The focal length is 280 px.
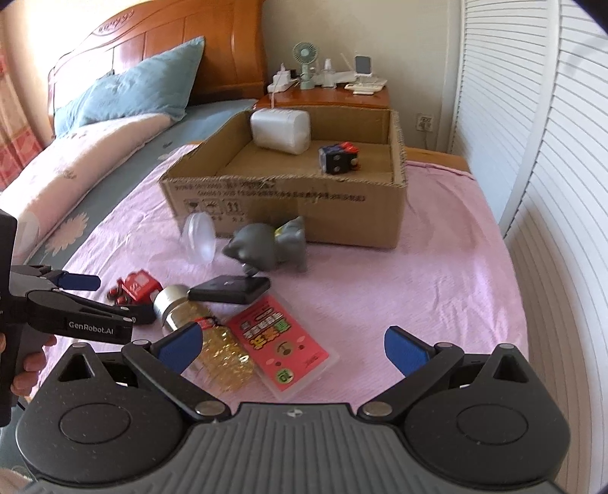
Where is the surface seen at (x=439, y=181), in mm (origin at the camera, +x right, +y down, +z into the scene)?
(201, -112, 352)

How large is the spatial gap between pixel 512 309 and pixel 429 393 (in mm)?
213

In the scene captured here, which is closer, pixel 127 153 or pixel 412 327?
pixel 412 327

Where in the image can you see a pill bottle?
[207,338]

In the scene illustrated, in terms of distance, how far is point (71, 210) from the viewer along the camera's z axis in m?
0.58

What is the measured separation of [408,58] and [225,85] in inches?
31.76

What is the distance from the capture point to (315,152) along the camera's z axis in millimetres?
407

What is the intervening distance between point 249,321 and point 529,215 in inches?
22.47

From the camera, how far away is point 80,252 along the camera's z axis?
333mm

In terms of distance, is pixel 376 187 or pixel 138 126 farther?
pixel 138 126

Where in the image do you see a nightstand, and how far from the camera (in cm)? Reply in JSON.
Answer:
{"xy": [327, 99], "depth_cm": 86.7}

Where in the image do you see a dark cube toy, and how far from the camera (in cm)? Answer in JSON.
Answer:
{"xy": [338, 158], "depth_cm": 33.1}

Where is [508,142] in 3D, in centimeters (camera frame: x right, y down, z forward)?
(57.1, -31.9, 55.5)

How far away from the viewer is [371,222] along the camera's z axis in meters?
0.25

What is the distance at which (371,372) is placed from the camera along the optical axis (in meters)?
0.19

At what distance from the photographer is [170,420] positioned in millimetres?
50

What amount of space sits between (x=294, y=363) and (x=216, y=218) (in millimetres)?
175

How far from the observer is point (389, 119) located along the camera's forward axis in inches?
15.22

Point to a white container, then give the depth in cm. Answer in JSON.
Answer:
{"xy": [280, 131], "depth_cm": 38.5}

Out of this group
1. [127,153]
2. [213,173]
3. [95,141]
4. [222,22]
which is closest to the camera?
[213,173]

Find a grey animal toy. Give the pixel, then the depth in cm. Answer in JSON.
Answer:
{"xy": [268, 247], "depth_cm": 24.4}

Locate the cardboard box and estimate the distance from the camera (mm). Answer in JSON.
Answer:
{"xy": [285, 198], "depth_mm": 252}

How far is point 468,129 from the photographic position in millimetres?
870
